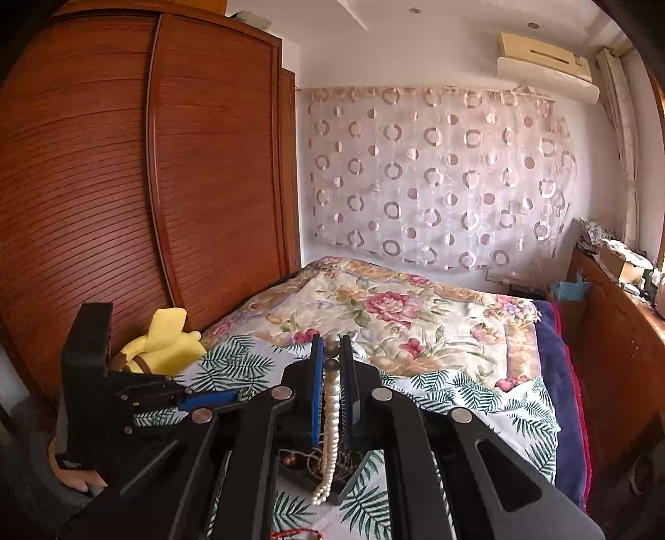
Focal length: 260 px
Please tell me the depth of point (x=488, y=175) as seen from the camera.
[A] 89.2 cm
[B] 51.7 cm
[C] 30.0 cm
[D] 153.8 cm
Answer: D
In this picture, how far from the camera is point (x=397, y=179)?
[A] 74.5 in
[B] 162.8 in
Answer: A
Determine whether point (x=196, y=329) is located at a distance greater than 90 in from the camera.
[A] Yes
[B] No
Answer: B
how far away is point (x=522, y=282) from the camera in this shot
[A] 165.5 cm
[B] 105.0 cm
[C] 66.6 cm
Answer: A
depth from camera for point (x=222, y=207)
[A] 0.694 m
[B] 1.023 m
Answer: B
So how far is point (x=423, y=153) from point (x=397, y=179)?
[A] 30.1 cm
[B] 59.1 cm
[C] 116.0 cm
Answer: A
